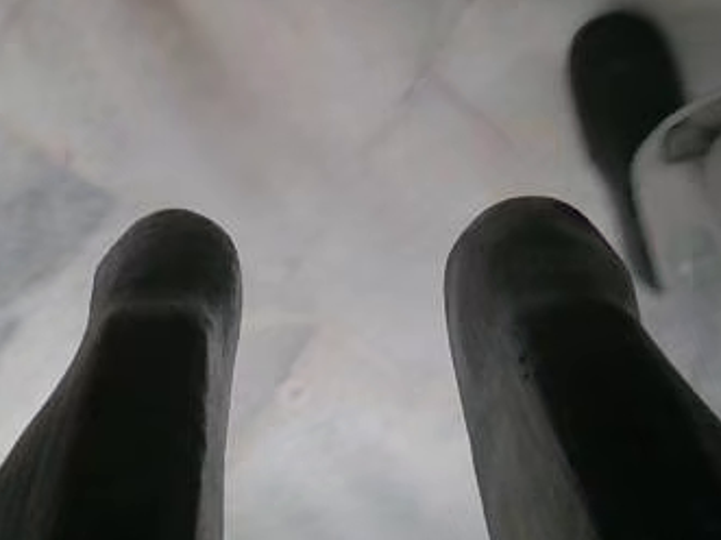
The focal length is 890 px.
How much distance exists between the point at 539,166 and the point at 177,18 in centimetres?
25.6

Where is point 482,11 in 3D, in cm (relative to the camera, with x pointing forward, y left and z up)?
(56.9, -7.6, 16.3)

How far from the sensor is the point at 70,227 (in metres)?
0.63

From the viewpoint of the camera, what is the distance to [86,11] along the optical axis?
0.59 m

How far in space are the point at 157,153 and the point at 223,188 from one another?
0.168 feet

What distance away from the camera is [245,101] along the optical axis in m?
0.59

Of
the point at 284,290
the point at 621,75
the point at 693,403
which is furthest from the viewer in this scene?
the point at 284,290

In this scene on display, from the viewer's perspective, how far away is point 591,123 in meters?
0.58

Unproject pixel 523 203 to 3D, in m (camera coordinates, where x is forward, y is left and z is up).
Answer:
(0.099, -0.017, 0.007)

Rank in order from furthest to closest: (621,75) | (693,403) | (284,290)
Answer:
(284,290) > (621,75) > (693,403)

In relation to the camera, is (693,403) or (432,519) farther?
(432,519)

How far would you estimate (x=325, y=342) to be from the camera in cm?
64.3

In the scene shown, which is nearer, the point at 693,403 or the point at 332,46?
the point at 693,403

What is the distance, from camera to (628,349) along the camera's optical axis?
0.242ft

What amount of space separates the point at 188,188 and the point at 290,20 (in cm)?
13.3

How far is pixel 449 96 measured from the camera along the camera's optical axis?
0.58 meters

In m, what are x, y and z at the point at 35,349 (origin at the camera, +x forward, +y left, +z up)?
(0.658, 0.241, -0.059)

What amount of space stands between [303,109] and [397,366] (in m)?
0.19

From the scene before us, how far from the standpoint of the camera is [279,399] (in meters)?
0.66

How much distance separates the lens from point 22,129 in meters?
0.61

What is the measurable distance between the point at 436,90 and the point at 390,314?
0.16 metres

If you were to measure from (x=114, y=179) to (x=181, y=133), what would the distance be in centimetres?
6.0
